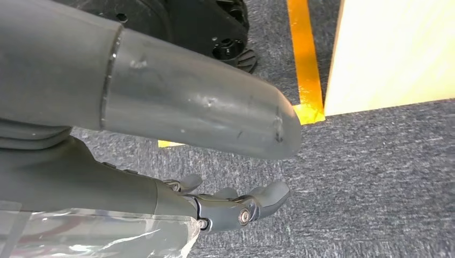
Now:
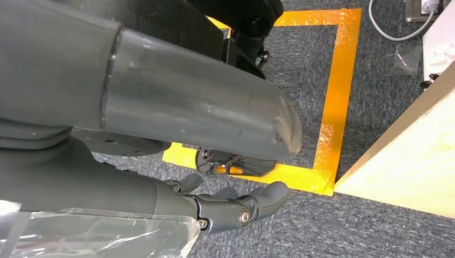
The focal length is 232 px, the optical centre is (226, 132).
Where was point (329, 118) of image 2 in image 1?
[301, 56]
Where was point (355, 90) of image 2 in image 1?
[315, 25]
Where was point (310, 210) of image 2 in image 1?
[310, 140]
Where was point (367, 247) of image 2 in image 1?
[369, 152]
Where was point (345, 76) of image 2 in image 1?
[303, 16]
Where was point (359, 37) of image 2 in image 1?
out of view
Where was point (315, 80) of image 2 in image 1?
[278, 28]
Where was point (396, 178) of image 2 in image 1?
[370, 38]
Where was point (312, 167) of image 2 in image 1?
[299, 103]
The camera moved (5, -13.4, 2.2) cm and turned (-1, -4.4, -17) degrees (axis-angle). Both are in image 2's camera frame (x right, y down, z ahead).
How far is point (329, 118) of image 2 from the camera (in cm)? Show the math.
Same point in image 1: (301, 56)
Lens distortion: small
Without the rotation = (301, 56) rotated by (1, 4.4, 17) degrees = (342, 78)
Parallax in y = 78 - 118 = -40 px
Pixels from centre = 78 - 132 = -54 px
Depth = (focal length * move down - pixels from centre * move ahead) / parallax = (232 * (-13.4) - (-54) * 2.2) / (-40) = (-3108.8 - (-118.8)) / (-40) = -2990 / (-40) = 74.8 cm
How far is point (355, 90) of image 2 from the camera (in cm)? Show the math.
Same point in image 1: (315, 25)
Lens distortion: small
Without the rotation = (315, 25) rotated by (1, 4.4, 17) degrees = (366, 51)
Parallax in y = 51 - 90 = -39 px
Pixels from centre = 51 - 132 = -81 px
Depth = (focal length * move down - pixels from centre * move ahead) / parallax = (232 * (-13.4) - (-81) * 2.2) / (-39) = (-3108.8 - (-178.2)) / (-39) = -2930.6 / (-39) = 75.1 cm
